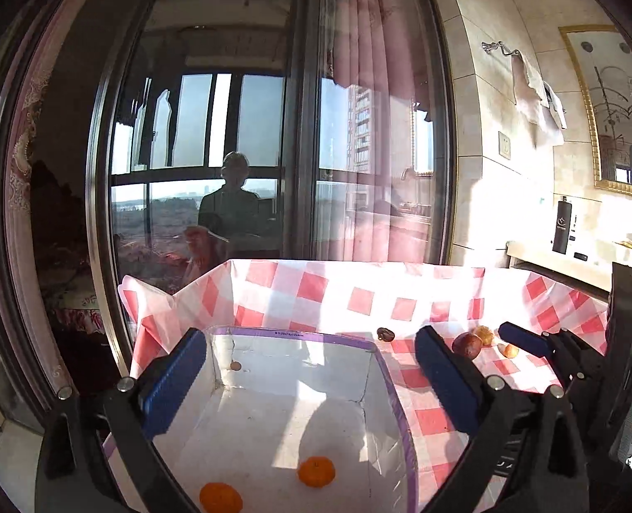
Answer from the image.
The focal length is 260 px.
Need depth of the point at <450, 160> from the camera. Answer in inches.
28.8 inches

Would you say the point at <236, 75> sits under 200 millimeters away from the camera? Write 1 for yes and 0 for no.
0

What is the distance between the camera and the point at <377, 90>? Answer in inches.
25.2 inches

